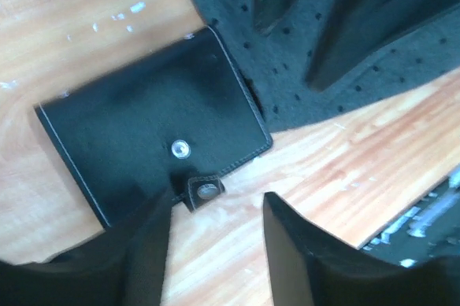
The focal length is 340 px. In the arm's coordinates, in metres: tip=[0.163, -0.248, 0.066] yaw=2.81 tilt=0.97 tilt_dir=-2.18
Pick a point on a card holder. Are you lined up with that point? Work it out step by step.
Card holder: at (157, 128)
Spot straight below the gripper: (200, 194)
Gap right in the image ≈ -0.022 m
Gap up in the image ≈ 0.033 m
Image right, in the arm's axes = (cos(yaw), sin(yaw)) = (cos(2.81), sin(2.81)) = (-0.946, 0.326)
Image up, in the arm's axes = (-sin(yaw), cos(yaw)) = (-0.326, -0.946)
Move = gap right × image right + gap up × image up = -0.022 × (-0.946, 0.326) + 0.033 × (-0.326, -0.946) = (0.010, -0.038) m
Goal = tip + move = (0.163, -0.248) + (0.010, -0.038) = (0.173, -0.286) m
Distance to move = √(0.010² + (-0.038)²) = 0.039 m
Lined up (within 0.02 m)? 0.039 ≥ 0.02, so no
